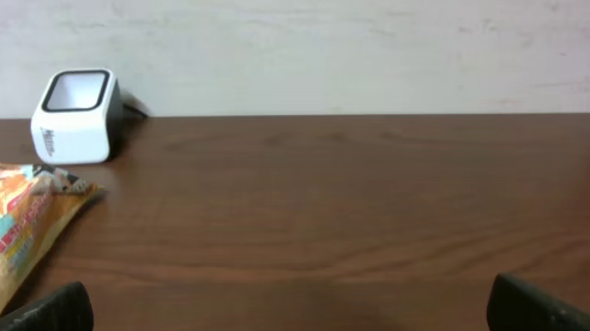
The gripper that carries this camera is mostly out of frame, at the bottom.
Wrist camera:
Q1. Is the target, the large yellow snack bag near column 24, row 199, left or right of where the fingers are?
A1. left

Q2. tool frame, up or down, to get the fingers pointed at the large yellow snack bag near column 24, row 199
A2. down

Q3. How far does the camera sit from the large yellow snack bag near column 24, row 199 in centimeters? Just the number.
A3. 32.8

